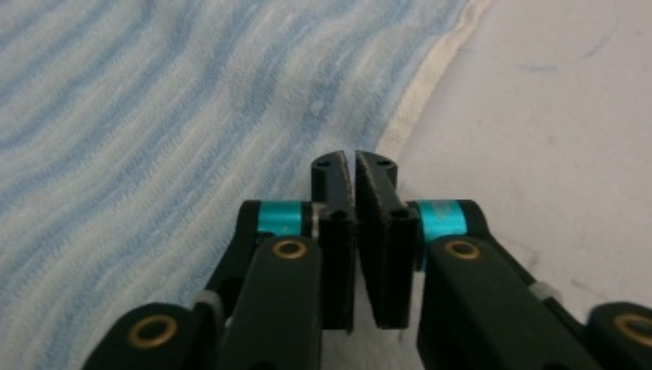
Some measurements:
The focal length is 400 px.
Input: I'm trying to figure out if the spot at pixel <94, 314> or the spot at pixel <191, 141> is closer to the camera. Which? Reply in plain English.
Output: the spot at pixel <94, 314>
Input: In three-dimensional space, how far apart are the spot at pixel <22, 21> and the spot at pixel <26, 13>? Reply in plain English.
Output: Roughly 0.004 metres.
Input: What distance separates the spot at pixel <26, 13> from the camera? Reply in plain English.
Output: Looks like 0.139 metres.
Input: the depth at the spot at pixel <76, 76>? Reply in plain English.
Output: I'd estimate 0.128 metres.
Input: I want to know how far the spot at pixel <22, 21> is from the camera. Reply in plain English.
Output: Estimated at 0.137 metres.
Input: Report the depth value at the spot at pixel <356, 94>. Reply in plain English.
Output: 0.127 metres or so.
